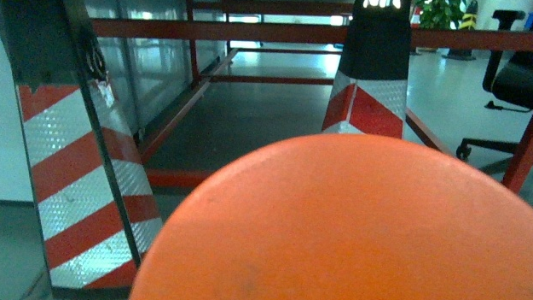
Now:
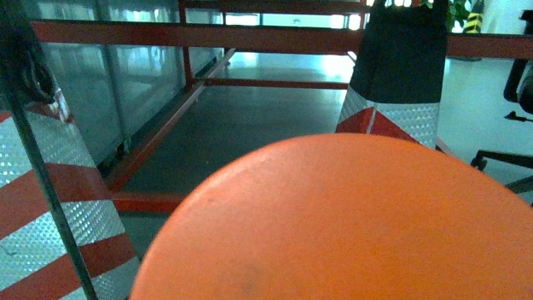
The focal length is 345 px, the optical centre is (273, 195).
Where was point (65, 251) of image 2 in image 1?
[112, 199]
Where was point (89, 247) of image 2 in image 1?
[129, 198]
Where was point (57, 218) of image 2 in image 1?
[108, 171]
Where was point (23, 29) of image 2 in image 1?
[87, 23]
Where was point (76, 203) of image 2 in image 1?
[120, 162]
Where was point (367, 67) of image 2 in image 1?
[350, 52]
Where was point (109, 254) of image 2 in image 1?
[142, 208]
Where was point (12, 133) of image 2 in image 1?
[78, 102]
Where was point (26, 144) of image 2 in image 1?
[88, 110]
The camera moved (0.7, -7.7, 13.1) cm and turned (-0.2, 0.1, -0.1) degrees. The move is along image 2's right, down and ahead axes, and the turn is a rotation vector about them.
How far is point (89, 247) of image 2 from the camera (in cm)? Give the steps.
In image 1: (129, 198)
Lens distortion: small
With the camera's turn undone = (129, 198) rotated by (0.2, -0.1, 0.1) degrees = (128, 197)
Shift in y = 197 - 247 = -50 px
Pixels from centre = 197 - 195 = 2 px
Depth = (focal length × move down - pixels from centre × move ahead) / shift = (345 × (-7.7) - 2 × 13.1) / (-50) = (-2656.5 - 26.2) / (-50) = -2682.7 / (-50) = 53.7 cm
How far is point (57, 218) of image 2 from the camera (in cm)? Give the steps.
In image 1: (108, 171)
Lens distortion: small
With the camera's turn undone = (108, 171) rotated by (0.2, -0.1, 0.1) degrees = (107, 169)
Shift in x = 107 - 57 = 50 px
Pixels from centre = 107 - 273 = -166 px
Depth = (focal length × move right - pixels from centre × move ahead) / shift = (345 × 0.7 - (-166) × 13.1) / 50 = (241.5 - (-2174.6)) / 50 = 2416.1 / 50 = 48.3 cm
